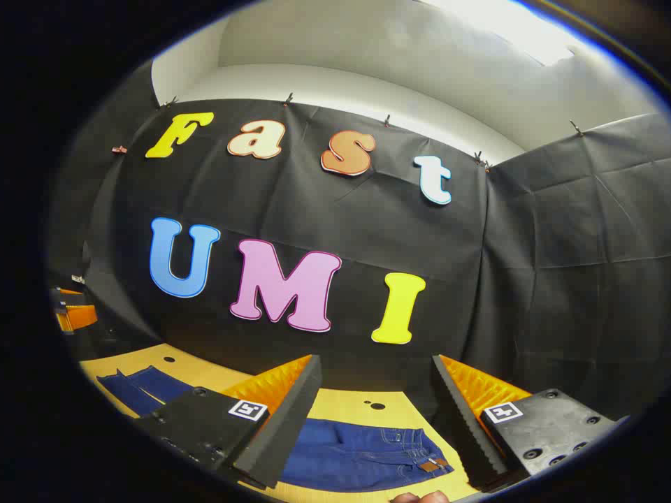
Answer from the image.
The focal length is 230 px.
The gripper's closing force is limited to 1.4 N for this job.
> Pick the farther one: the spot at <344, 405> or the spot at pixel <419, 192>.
The spot at pixel <419, 192> is further.
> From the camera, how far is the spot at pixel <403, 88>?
Close to 138 cm.
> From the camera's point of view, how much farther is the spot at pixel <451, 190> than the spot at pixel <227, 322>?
by 15 cm
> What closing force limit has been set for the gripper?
1.4 N
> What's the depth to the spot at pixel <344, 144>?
Estimated at 86 cm.
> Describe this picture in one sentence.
A fisheye view shows an open two-jaw gripper over a light wooden surface with folded blue denim on it, in front of a black cloth backdrop with colourful letters reading "Fast UMI".
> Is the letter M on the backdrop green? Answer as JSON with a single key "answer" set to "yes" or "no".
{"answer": "no"}
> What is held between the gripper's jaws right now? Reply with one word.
Nothing
